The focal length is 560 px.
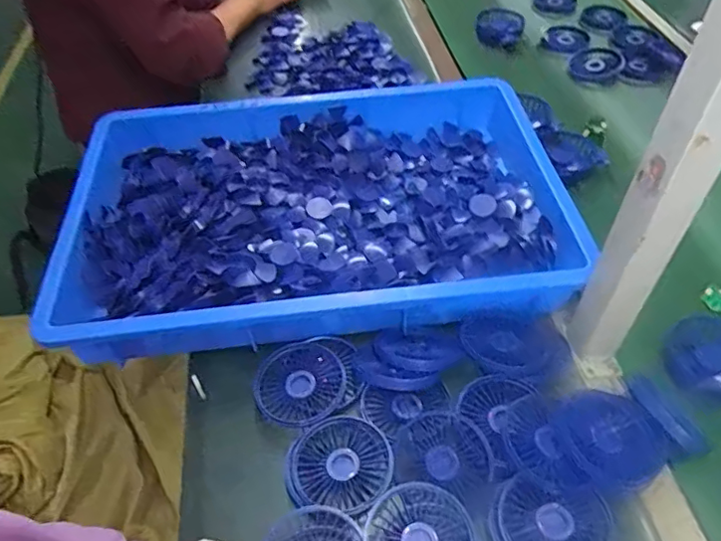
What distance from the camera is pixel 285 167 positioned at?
2.376 feet

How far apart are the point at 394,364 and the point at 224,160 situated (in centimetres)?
36.1

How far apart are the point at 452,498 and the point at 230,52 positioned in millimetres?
844

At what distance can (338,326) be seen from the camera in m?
0.57

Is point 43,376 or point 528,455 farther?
point 43,376

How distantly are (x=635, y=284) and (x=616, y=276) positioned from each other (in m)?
0.02

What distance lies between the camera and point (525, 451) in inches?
19.17

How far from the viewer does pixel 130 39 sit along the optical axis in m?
1.06

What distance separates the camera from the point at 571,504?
0.46 m

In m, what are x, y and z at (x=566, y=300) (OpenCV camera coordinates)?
(0.210, 0.031, 0.576)

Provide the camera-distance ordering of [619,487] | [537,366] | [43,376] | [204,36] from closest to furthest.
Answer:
1. [619,487]
2. [537,366]
3. [204,36]
4. [43,376]

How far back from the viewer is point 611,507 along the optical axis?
455 mm

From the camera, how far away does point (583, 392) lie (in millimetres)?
510

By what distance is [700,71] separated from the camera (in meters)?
0.35

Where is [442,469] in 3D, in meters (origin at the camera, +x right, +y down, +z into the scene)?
(0.071, 0.174, 0.489)

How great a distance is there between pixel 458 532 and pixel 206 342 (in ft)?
0.99

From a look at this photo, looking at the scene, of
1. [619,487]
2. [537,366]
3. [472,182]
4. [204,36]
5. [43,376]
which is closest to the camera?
[619,487]

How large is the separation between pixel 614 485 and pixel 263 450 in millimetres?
324

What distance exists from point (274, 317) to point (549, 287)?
0.27 metres

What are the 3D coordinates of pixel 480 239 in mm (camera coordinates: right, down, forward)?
(130, -34, 608)

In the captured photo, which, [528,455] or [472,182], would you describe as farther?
[472,182]

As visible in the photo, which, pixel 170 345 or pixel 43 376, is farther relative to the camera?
pixel 43 376

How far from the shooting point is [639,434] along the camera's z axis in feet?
1.58
